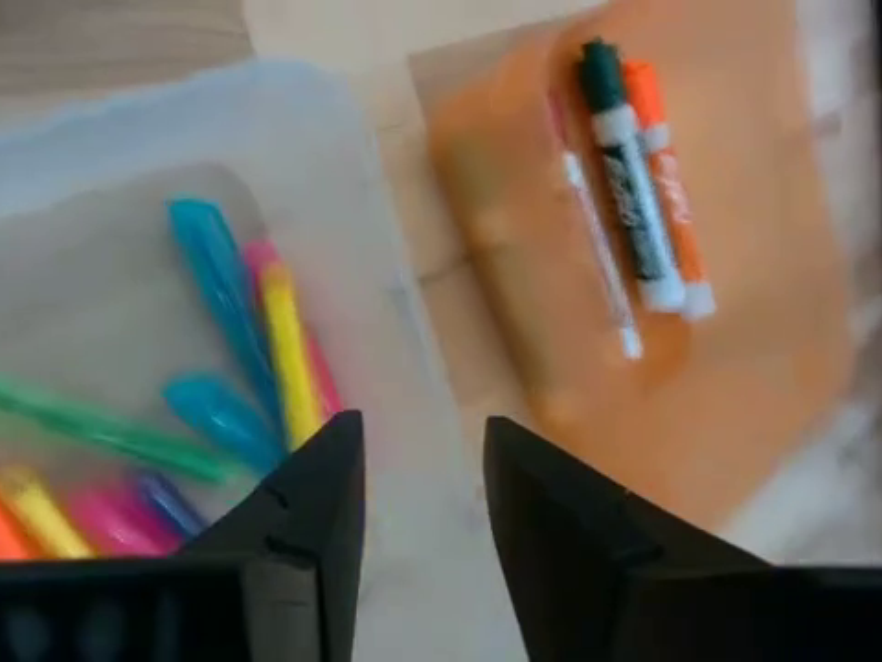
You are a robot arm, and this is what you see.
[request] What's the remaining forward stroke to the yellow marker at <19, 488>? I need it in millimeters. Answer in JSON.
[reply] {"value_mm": 41}
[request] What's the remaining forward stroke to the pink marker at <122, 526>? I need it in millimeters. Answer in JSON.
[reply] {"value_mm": 49}
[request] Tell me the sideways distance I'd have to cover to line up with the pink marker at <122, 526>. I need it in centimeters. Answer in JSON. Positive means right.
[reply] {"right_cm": -8.6}
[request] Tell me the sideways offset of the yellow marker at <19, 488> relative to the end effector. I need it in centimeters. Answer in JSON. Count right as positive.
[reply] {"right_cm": -10.8}
